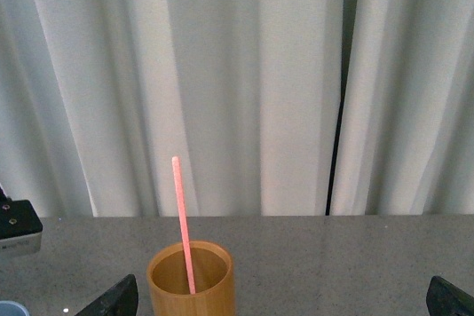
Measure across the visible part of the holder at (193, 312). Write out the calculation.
Physical size ≈ 7.5 cm
Endpoints: (155, 314), (234, 310)
Size in the image = √((234 − 155)² + (314 − 310)²) = 79 px
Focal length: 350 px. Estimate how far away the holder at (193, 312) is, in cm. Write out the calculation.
Depth = focal length × physical size / size in the image = 350 × 7.5 / 79 = 33.2 cm
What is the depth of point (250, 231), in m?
0.610
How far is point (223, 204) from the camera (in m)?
0.658
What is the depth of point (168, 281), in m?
0.361
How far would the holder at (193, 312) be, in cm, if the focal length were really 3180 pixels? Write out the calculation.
Depth = focal length × physical size / size in the image = 3180 × 7.5 / 79 = 301.9 cm
